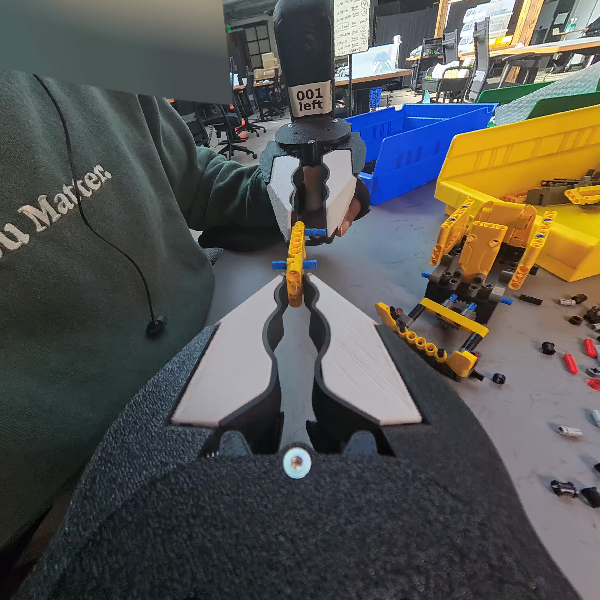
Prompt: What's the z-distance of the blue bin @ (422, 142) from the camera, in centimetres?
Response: 40.5 cm

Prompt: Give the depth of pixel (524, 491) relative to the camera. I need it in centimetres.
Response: 14.1 cm

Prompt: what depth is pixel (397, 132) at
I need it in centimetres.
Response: 60.6 cm

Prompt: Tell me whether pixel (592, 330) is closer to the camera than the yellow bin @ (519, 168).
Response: yes

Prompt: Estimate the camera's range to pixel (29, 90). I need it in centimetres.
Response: 16.8 cm

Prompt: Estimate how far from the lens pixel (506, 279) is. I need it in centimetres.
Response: 21.5 cm

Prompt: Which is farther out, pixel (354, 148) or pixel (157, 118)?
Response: pixel (157, 118)

